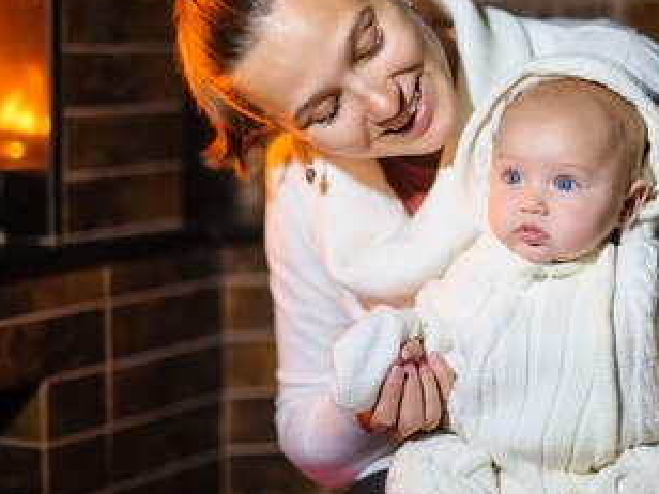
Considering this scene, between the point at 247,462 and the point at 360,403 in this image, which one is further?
the point at 247,462

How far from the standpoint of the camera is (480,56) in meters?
1.69

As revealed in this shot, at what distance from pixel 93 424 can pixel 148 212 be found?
1.16 ft

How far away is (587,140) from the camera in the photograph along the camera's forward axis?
4.59 ft

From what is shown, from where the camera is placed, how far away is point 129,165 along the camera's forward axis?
95.1 inches

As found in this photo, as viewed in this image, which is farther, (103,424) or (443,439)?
(103,424)

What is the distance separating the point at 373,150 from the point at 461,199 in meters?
0.11

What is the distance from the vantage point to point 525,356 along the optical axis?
144cm

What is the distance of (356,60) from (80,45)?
866mm

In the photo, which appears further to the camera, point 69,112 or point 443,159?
point 69,112

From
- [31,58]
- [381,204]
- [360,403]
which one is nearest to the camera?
[360,403]

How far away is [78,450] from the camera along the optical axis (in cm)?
236

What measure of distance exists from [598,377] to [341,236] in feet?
1.43

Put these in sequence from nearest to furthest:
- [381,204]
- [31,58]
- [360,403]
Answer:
1. [360,403]
2. [381,204]
3. [31,58]

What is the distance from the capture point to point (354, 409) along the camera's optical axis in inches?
57.8

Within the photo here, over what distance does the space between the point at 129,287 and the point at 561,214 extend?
1.14 meters

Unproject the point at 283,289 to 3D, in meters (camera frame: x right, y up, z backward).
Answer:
(-0.06, -0.05, -1.87)

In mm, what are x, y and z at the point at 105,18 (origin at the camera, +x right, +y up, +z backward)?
(-346, 354, -2342)

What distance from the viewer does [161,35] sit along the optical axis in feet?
7.99

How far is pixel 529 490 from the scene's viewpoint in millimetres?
1455

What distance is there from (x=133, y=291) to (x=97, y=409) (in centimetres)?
19

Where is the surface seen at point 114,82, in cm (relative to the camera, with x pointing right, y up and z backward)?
(-34, 26, -237)

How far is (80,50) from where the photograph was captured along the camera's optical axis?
7.57ft
